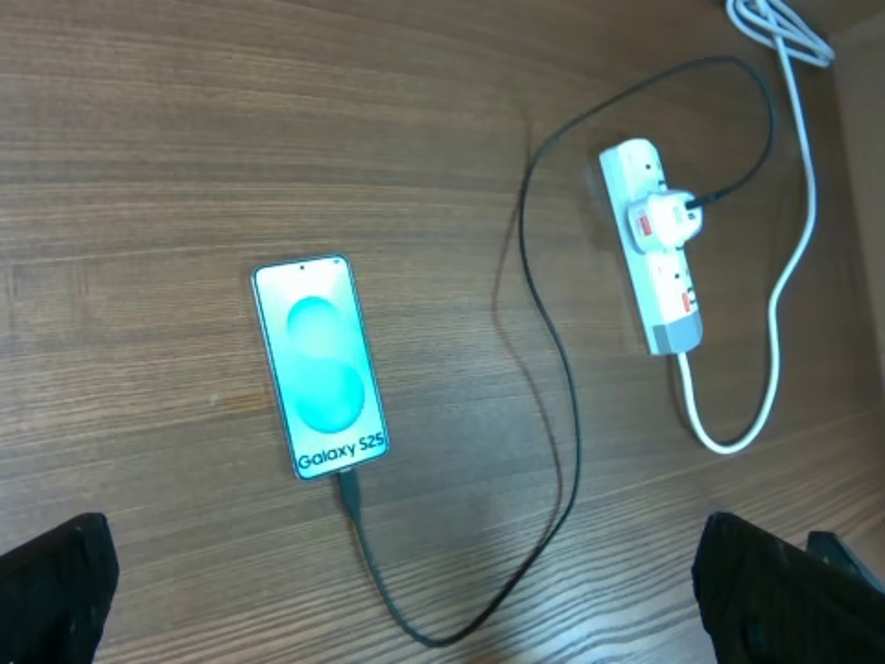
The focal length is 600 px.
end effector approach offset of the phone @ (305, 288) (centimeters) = 31
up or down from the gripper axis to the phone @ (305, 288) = down
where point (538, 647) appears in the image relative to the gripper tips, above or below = below
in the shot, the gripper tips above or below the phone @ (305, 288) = below
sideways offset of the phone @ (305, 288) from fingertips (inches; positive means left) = 3
